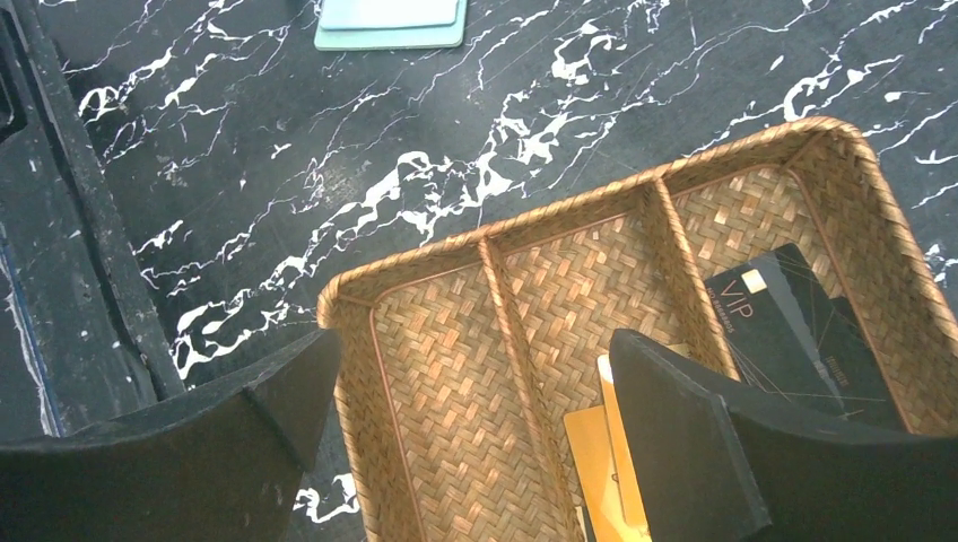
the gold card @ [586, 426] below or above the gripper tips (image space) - below
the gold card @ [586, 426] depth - 10 in
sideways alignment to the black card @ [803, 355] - right 7 in
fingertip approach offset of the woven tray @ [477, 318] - 3 in
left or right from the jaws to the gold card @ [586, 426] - right
